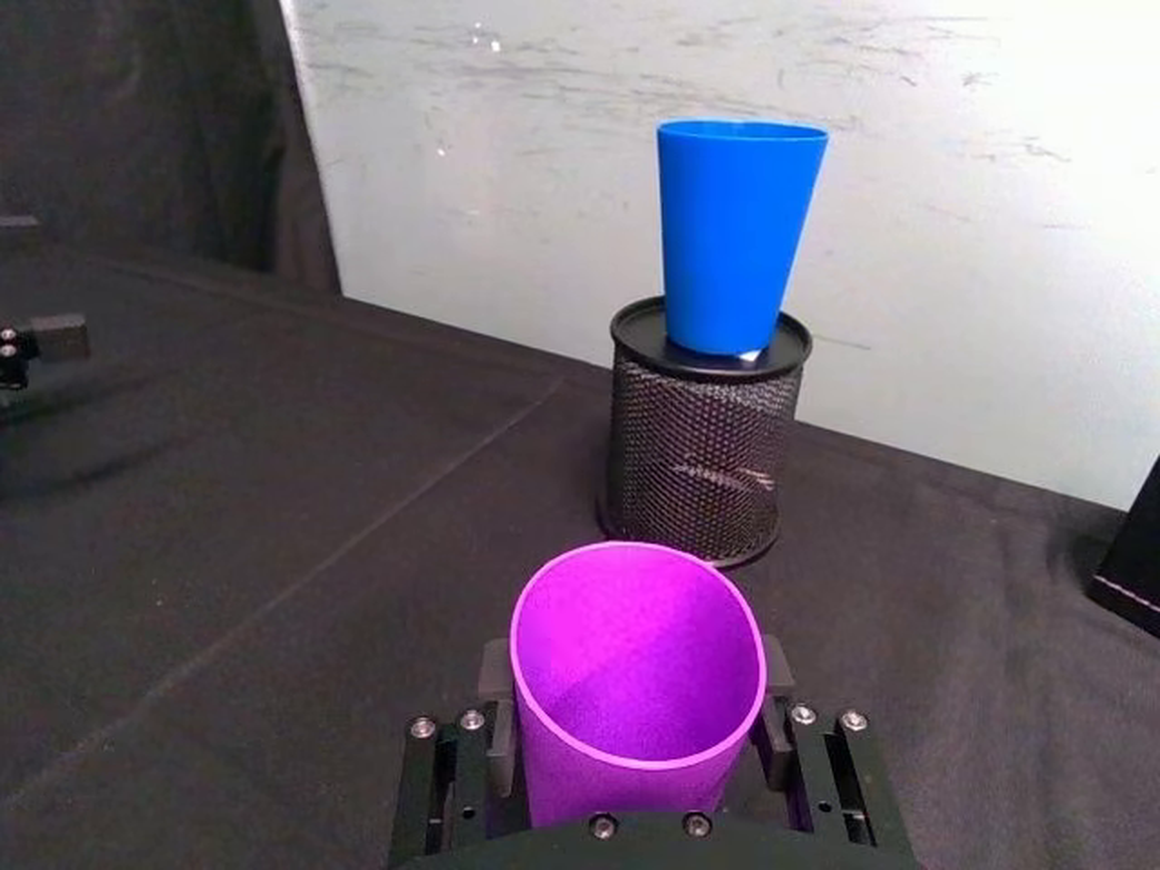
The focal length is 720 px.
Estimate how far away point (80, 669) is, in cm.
25.5
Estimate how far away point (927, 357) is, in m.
0.638
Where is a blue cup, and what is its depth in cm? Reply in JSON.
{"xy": [738, 180], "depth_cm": 24.3}
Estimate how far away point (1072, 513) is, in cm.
36.0
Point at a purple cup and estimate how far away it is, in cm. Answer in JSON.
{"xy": [638, 657], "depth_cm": 17.4}
